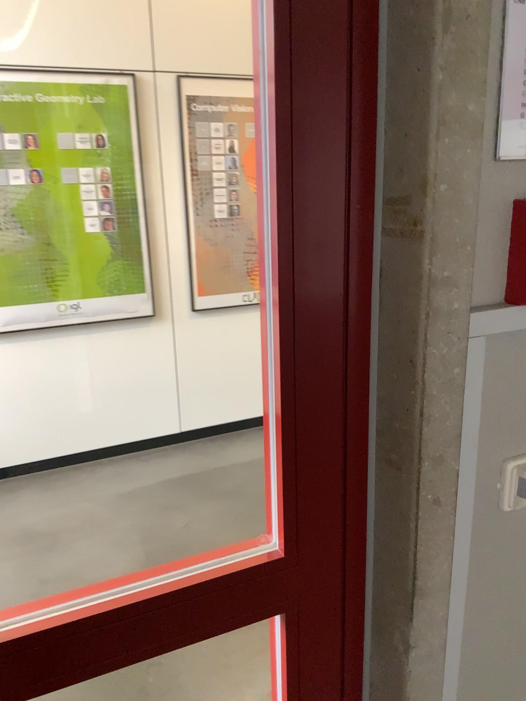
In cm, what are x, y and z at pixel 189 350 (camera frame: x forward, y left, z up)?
(358, 45, -5)

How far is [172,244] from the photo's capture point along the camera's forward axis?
336 centimetres

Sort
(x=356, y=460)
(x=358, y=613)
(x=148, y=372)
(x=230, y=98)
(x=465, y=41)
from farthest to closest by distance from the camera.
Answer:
(x=148, y=372), (x=230, y=98), (x=358, y=613), (x=356, y=460), (x=465, y=41)

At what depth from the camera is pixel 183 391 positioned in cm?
363

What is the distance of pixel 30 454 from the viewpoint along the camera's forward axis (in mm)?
3330

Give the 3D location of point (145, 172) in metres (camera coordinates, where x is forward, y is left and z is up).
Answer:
(3.19, 0.64, 0.93)

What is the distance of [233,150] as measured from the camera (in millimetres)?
3369

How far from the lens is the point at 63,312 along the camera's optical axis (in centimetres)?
319

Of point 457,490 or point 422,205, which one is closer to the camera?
point 422,205

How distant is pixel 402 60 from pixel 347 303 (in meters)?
0.29

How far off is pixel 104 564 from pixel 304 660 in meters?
1.90

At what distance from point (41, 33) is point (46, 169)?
0.65 meters

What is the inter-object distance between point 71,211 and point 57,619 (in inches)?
107

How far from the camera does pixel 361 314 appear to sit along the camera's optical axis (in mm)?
750

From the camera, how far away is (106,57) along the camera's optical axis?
3000 mm

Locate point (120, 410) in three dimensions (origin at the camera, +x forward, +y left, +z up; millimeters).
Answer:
(3504, 848, -408)

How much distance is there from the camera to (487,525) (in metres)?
0.89

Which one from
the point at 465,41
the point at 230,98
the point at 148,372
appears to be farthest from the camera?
the point at 148,372

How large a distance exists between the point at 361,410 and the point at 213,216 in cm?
279

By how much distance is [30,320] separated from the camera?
3.13 m

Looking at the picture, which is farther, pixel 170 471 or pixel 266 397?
pixel 170 471

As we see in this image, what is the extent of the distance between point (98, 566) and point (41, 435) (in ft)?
3.56

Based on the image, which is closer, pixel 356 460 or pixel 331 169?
pixel 331 169
